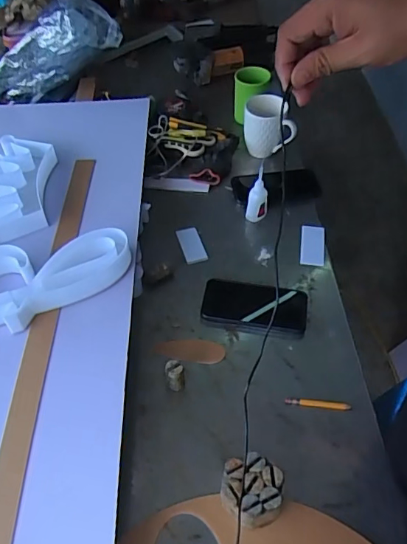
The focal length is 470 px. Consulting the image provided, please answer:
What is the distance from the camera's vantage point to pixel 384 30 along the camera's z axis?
0.383 metres

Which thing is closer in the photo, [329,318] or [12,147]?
[329,318]

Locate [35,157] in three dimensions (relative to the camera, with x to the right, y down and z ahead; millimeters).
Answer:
(-331, -224, 910)

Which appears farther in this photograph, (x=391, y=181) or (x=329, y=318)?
(x=391, y=181)

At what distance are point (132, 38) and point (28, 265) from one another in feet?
2.834

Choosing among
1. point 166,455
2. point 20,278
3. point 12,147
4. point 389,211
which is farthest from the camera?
point 389,211

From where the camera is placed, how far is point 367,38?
1.281 ft

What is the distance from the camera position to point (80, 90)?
1.132 metres

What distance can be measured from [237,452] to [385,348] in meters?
1.107

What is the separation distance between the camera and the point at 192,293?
0.786 metres

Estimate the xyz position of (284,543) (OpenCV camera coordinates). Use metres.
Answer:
(0.092, 0.311, 0.539)

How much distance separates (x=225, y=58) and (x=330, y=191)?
887 mm

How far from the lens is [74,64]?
105.2 cm

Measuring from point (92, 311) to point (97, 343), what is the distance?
0.050 m

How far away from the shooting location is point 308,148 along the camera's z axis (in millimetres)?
1911

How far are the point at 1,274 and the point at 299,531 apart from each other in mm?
538

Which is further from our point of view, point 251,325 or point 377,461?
point 251,325

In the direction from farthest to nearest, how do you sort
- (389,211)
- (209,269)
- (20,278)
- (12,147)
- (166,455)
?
(389,211), (12,147), (209,269), (20,278), (166,455)

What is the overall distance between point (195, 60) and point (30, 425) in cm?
90.9

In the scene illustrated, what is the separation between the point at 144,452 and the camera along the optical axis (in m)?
0.616

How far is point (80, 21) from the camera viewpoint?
99.6 cm

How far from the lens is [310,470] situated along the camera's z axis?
2.011 ft

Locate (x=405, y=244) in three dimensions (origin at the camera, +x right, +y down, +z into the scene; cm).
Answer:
(74.0, -9.8, 182.4)
